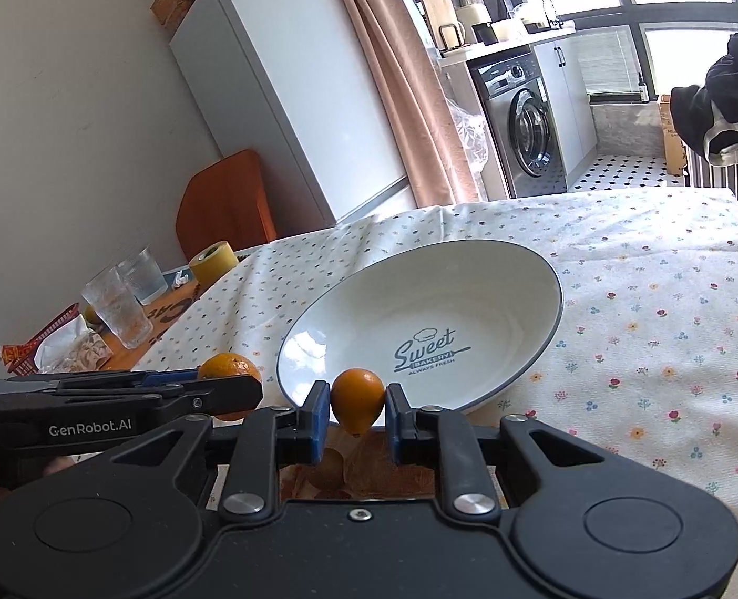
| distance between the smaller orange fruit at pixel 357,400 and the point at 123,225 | 1397 mm |
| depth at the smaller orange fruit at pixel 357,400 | 129 mm |
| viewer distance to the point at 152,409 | 128 mm |
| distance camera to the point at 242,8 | 792 mm |
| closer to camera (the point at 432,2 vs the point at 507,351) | the point at 507,351 |
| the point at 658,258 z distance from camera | 260 mm |
